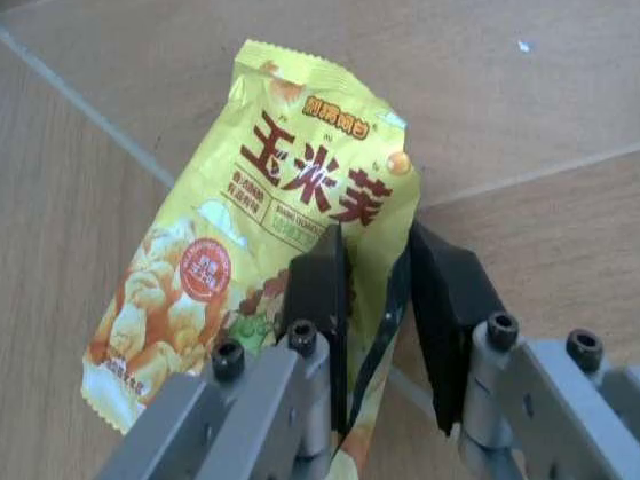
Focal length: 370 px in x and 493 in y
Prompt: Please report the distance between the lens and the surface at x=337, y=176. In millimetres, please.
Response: 122 millimetres.

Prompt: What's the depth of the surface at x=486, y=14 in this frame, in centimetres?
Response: 15.2 centimetres.

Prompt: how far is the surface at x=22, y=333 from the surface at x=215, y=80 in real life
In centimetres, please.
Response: 10.7 centimetres.

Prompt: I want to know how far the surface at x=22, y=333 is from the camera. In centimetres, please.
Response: 14.5 centimetres.

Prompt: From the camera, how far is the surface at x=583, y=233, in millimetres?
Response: 127 millimetres.

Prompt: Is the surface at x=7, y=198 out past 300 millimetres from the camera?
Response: No.

